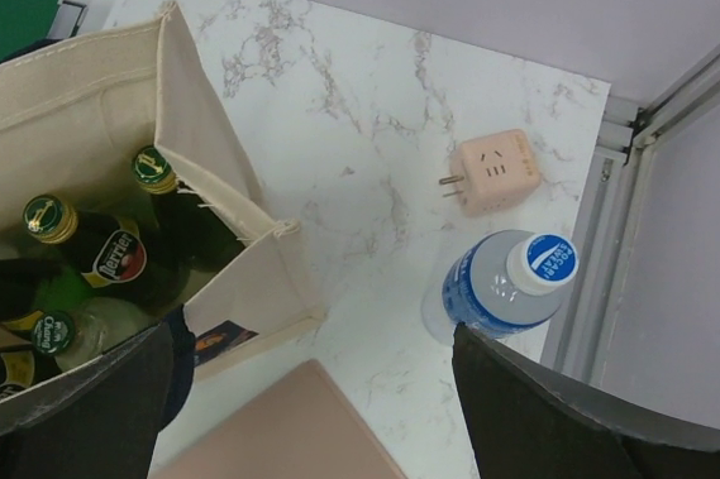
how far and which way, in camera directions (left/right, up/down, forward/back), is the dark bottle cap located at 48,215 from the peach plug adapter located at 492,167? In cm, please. 30.7 to the left, 5.7 down, 13.4 back
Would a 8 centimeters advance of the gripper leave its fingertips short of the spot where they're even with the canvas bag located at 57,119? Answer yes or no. Yes.
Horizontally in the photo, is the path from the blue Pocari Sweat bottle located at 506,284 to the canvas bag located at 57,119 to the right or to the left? left
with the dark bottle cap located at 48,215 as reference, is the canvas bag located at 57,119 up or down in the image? up
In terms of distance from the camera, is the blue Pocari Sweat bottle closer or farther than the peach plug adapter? closer
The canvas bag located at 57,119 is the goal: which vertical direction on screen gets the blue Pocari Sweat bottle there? up
